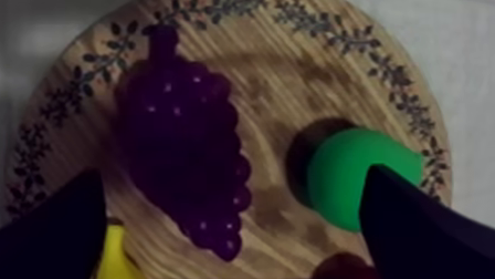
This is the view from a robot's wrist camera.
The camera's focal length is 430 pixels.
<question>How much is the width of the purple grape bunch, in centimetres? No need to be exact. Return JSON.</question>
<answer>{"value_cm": 6}</answer>
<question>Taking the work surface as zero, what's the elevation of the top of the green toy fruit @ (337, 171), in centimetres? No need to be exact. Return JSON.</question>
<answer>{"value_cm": 6}</answer>
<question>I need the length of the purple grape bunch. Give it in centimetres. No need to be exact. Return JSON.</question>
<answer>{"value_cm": 14}</answer>
